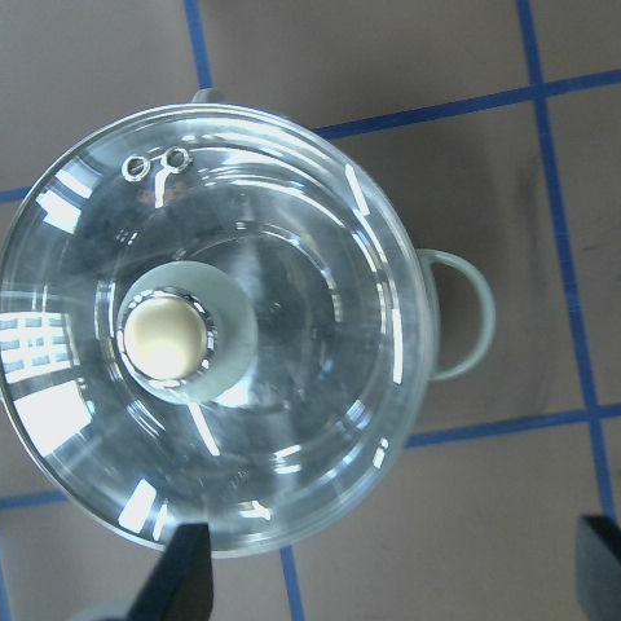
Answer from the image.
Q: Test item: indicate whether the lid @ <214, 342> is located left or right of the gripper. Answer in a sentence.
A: With respect to the fingers, the lid @ <214, 342> is located on the left.
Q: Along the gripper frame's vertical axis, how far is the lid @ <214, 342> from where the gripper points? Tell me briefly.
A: Shift 3.4 centimetres up.
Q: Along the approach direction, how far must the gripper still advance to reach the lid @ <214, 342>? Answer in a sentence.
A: The along-axis distance from the fingertips to the lid @ <214, 342> works out to 11.6 centimetres.
